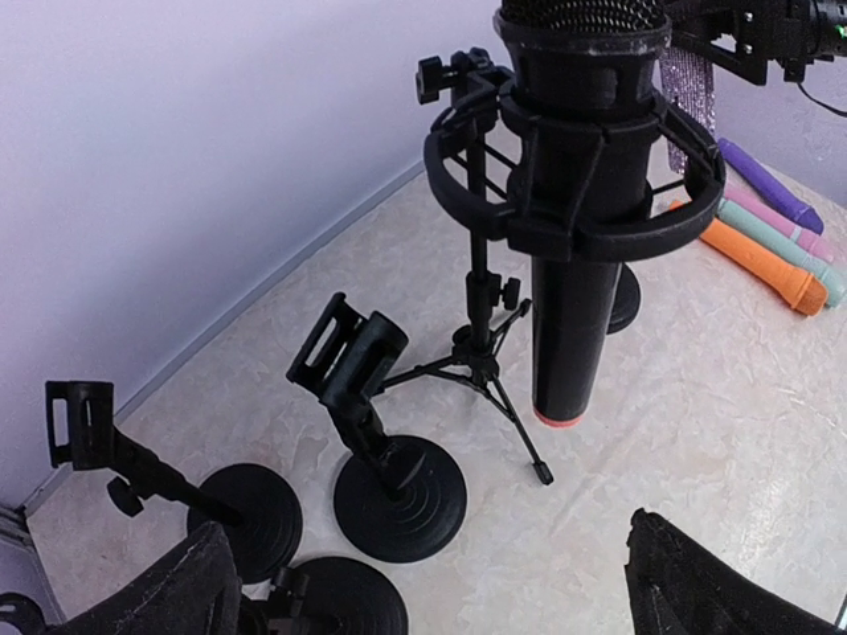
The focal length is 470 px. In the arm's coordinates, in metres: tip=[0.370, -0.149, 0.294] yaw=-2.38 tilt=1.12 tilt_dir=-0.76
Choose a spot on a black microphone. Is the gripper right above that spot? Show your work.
Black microphone: at (584, 53)
Spot straight below the gripper: (466, 605)
Error right in the image ≈ 0.045 m
Error up in the image ≈ 0.090 m
Image right, in the arm's axes = (cos(yaw), sin(yaw)) = (cos(-2.38), sin(-2.38)) = (-0.724, -0.690)
Image up, in the arm's axes = (-sin(yaw), cos(yaw)) = (0.690, -0.724)
Move = error right × image right + error up × image up = 0.045 × (-0.724, -0.690) + 0.090 × (0.690, -0.724) = (0.030, -0.096) m
Goal = tip + move = (0.370, -0.149) + (0.030, -0.096) = (0.400, -0.245) m
Distance to move = √(0.030² + (-0.096)²) = 0.101 m
Lined up (within 0.02 m)? 0.101 ≥ 0.02, so no
